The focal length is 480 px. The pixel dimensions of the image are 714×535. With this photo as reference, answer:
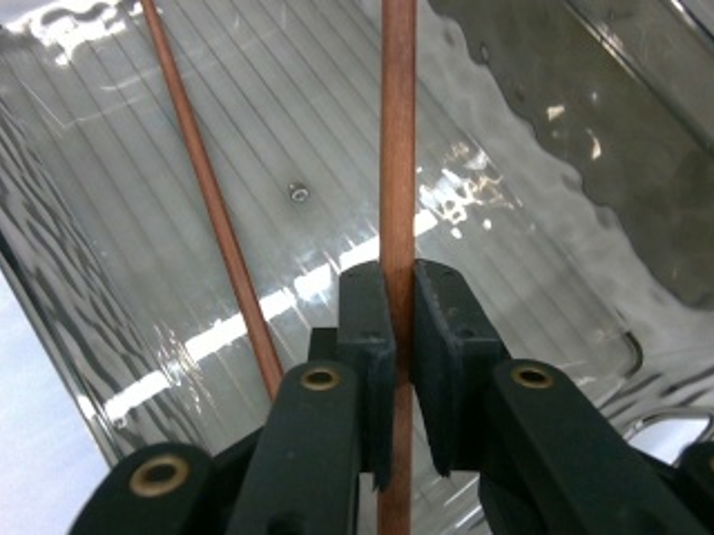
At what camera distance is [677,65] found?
14.2 centimetres

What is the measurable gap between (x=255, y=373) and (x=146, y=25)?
0.156 metres

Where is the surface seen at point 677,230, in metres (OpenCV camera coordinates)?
(0.095, -0.011, 0.142)

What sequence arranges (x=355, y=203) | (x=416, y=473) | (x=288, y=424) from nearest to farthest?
(x=288, y=424), (x=416, y=473), (x=355, y=203)

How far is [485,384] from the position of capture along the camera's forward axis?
7.3cm

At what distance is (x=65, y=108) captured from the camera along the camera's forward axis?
0.189 meters

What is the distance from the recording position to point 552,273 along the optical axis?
189 mm

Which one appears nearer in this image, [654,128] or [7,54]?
[654,128]

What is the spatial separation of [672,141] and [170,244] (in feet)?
0.533

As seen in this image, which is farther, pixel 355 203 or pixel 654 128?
pixel 355 203

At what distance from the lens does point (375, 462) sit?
78 mm

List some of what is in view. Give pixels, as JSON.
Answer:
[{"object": "thin brown chopstick", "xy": [398, 134]}]

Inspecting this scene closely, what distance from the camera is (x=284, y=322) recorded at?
0.561 ft

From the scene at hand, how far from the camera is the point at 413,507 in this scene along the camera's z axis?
15.8cm

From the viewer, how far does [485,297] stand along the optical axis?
183 mm

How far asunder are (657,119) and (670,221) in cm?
3.2

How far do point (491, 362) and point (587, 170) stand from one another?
0.111 meters

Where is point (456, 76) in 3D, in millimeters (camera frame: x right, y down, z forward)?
(39, -75, 189)
